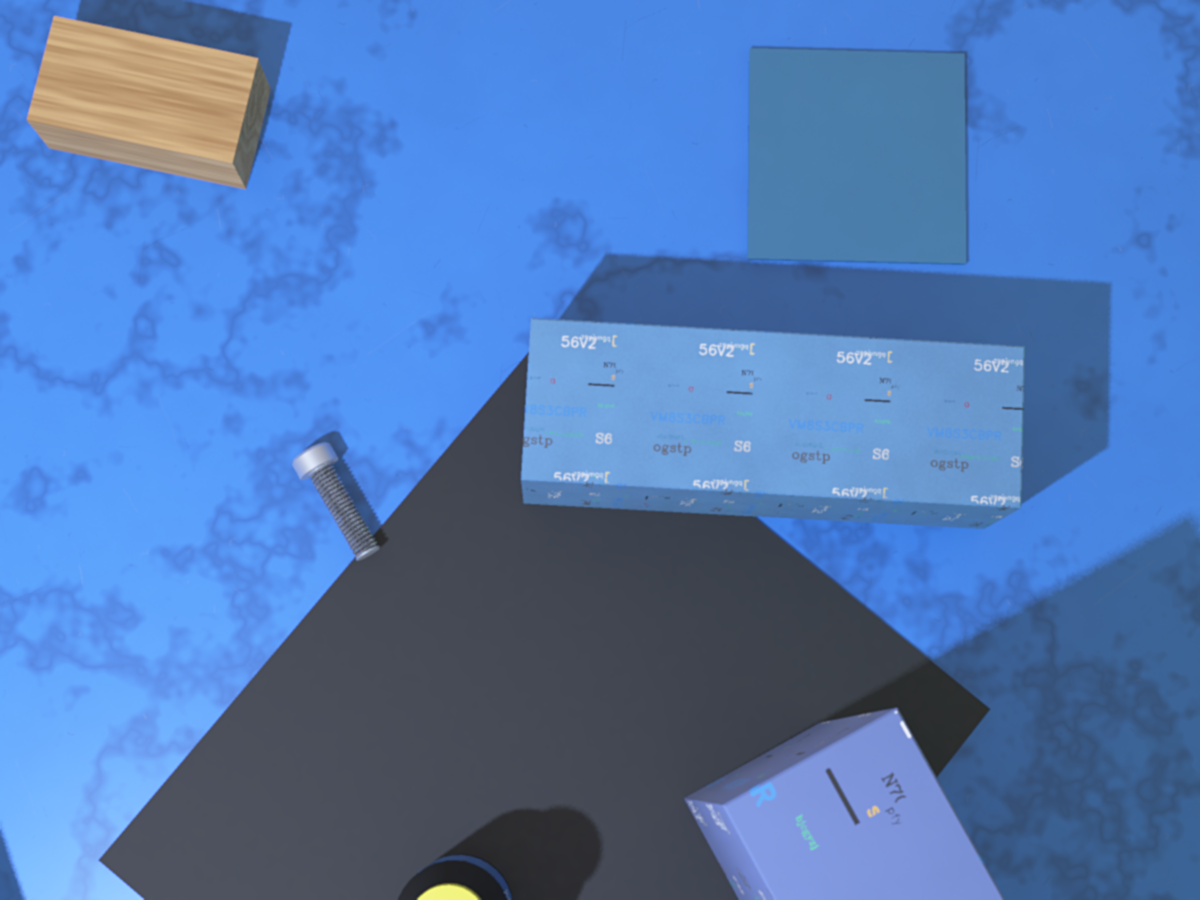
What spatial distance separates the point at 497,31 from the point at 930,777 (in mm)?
424

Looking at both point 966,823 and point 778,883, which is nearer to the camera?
point 778,883

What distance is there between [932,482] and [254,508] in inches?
11.61

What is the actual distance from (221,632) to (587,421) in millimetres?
193

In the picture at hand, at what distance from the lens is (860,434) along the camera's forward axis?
0.85m

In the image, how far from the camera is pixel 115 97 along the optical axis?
89.8 centimetres

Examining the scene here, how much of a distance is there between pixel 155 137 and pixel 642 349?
233 millimetres

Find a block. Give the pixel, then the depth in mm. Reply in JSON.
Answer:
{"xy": [149, 102], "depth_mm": 898}

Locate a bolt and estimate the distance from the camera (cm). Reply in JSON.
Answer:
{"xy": [335, 497], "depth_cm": 90.0}

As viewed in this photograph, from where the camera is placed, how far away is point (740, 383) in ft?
2.78

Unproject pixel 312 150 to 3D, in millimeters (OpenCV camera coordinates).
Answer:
(-130, -135, 939)

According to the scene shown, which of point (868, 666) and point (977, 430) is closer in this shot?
point (977, 430)

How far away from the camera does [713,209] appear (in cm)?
93.9

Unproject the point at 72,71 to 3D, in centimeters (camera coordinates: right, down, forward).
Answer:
(-22.8, -16.4, 89.9)

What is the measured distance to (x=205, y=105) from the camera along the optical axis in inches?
35.37

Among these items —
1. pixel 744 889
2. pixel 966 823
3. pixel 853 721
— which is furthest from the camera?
pixel 966 823

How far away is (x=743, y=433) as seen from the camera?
845 mm

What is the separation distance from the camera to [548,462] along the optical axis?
0.84m

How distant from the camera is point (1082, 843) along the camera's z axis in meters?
0.90
